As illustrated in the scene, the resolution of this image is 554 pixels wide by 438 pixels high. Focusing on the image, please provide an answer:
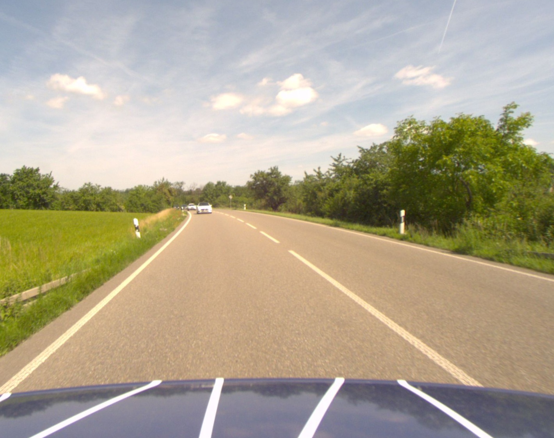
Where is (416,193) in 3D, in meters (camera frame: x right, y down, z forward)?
(6.42, -1.28, 18.30)

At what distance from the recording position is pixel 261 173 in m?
60.5

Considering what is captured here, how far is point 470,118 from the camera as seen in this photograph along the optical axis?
15.2 m

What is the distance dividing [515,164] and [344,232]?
6.70 metres

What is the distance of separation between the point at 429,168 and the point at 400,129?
2.46 metres

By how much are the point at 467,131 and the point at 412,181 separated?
3417 millimetres

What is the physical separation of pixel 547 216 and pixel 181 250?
11253mm

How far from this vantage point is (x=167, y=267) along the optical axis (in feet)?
27.9

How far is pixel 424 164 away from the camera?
17290mm

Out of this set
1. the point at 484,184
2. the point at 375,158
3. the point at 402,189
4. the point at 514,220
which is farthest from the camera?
the point at 375,158

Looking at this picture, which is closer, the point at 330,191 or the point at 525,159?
the point at 525,159

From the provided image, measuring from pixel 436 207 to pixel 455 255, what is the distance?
7169mm

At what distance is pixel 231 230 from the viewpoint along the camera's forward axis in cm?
1823

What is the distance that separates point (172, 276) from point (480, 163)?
1264 cm

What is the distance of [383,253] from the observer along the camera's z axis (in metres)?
10.6

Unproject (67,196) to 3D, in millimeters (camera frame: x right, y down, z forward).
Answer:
(-44170, -4652, 68287)

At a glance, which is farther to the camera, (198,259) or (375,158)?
(375,158)

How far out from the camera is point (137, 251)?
32.4 ft

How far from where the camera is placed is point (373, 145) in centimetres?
4085

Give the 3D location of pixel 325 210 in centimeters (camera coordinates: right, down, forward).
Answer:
(352, -73, 2922)

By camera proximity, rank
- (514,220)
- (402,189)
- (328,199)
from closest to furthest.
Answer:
(514,220) → (402,189) → (328,199)

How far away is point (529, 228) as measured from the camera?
40.9ft

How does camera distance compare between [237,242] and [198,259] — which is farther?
[237,242]
